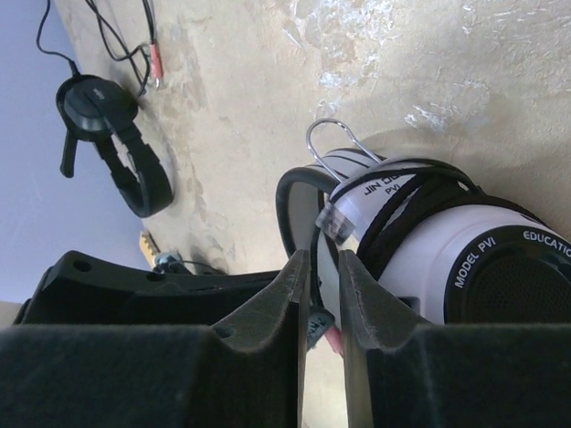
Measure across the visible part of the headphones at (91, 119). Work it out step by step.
Physical span ~ 17.4 cm
Edges: (74, 75), (124, 200)
Span in the image = sqrt((124 - 74)**2 + (200 - 75)**2) = 135 px
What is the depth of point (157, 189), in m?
0.480
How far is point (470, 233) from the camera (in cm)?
14.0
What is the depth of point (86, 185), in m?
0.688
